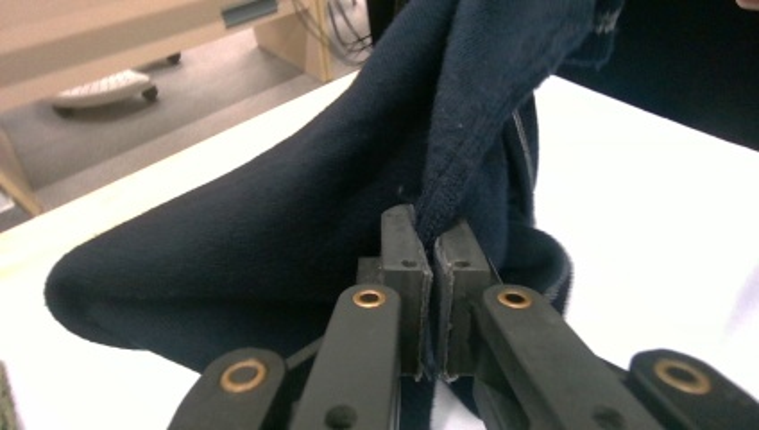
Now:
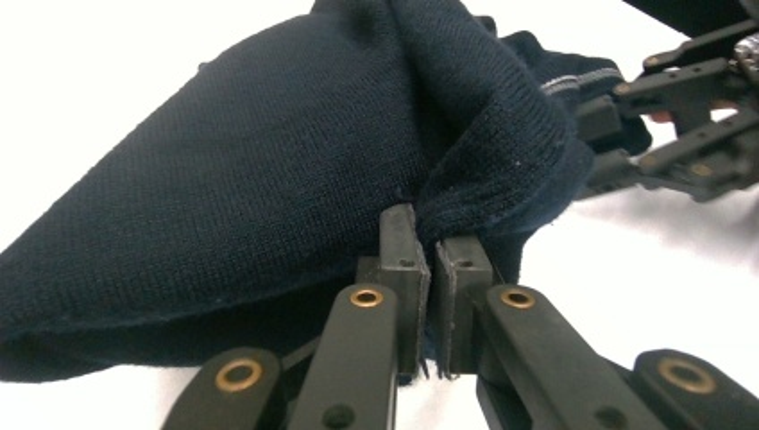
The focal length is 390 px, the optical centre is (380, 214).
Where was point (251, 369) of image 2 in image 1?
on the gripper
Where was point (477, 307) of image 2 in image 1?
on the gripper
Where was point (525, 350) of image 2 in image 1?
on the gripper
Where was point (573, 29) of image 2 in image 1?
[564, 135]
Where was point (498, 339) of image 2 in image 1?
on the gripper
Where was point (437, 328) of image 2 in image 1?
on the gripper
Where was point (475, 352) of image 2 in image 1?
on the gripper
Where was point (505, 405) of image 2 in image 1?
on the gripper
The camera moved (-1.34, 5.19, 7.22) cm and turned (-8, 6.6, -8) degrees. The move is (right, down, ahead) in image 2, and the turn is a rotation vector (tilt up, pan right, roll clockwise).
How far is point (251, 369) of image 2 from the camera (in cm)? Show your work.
Same point in image 1: it moves with the camera, so can't triangulate
Depth by eye ≈ 5.8 cm
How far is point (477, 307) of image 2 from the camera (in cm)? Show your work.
Same point in image 1: it moves with the camera, so can't triangulate
Depth by eye ≈ 7.7 cm
